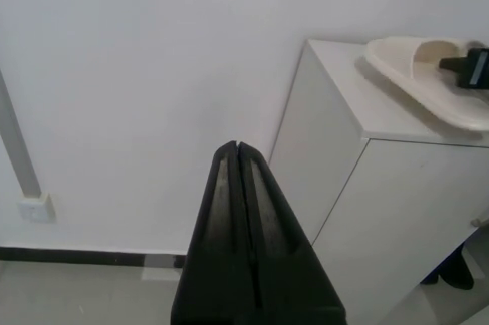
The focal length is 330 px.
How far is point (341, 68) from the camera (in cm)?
41.4
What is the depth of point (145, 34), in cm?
48.5
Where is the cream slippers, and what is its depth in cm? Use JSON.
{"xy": [422, 68], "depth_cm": 36.2}
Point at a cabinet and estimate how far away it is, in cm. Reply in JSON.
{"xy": [343, 164], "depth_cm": 35.1}
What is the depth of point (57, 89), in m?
0.54
